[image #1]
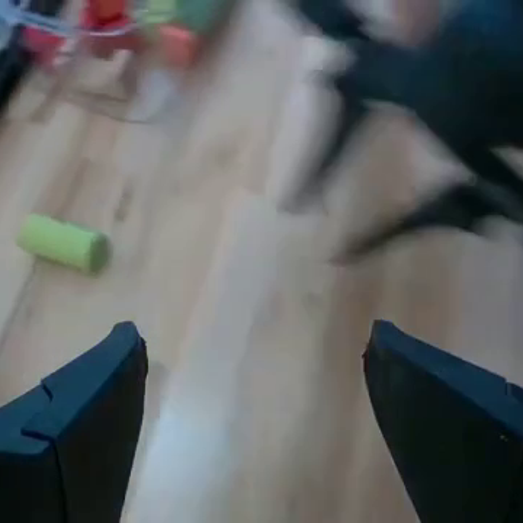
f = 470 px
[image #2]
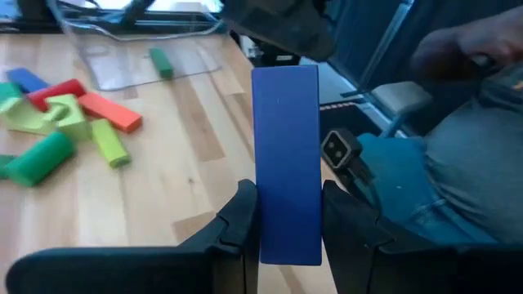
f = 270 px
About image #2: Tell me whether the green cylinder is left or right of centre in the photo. Left
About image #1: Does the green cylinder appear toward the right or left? Left
